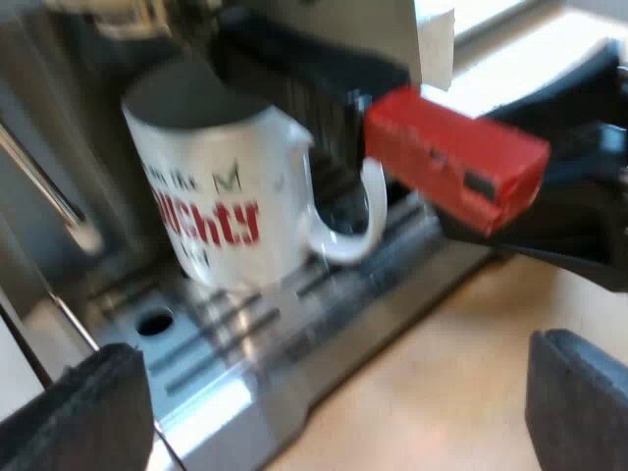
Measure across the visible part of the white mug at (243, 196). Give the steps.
Actual span ≈ 12.8 cm
Edge pixels: (130, 131), (355, 261)
Span in pixels = sqrt((355 - 130)^2 + (261 - 131)^2) = 260 px
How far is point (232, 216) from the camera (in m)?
0.284
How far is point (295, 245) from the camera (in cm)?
31.3
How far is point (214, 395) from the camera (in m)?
0.274
